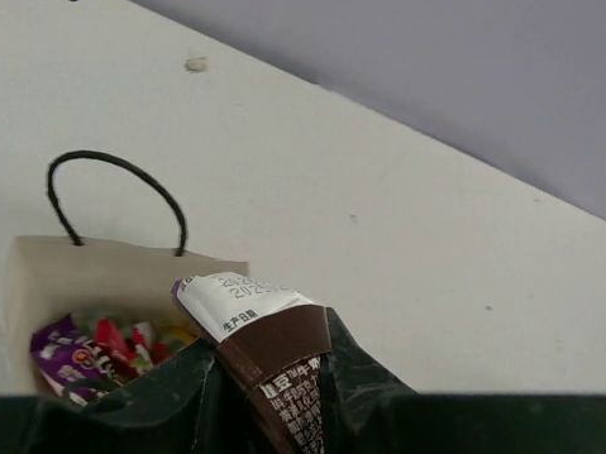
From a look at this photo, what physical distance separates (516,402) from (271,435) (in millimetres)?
76

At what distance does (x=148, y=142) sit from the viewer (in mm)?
555

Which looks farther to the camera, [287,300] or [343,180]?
[343,180]

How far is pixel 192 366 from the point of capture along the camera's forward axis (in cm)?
9.4

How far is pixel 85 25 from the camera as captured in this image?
1.931ft

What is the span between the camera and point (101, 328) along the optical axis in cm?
37.0

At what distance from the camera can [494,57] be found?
0.581 meters

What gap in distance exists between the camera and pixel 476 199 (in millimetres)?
683

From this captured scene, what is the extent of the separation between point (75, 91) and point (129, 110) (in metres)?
0.059

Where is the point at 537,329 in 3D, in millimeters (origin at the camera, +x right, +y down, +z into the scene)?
(301, 132, 628)

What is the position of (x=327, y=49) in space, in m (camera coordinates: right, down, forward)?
(0.030, -0.218, 0.630)

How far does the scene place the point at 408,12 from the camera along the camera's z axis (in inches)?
22.04

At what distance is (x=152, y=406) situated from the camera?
0.073 meters

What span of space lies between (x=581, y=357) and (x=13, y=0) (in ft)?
2.662

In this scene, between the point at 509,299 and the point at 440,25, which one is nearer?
the point at 440,25

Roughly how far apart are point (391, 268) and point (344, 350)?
1.638 ft

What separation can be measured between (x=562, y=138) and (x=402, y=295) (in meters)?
0.304

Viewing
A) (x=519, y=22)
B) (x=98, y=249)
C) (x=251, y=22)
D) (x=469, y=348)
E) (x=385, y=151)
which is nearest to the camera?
(x=98, y=249)

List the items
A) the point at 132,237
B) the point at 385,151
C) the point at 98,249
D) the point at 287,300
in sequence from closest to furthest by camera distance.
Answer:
the point at 287,300
the point at 98,249
the point at 132,237
the point at 385,151

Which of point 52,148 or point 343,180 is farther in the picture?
point 343,180

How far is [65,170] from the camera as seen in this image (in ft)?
1.671

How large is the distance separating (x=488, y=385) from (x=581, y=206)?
34.8 cm

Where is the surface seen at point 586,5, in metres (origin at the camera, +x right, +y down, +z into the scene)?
(0.282, -0.220, 0.506)
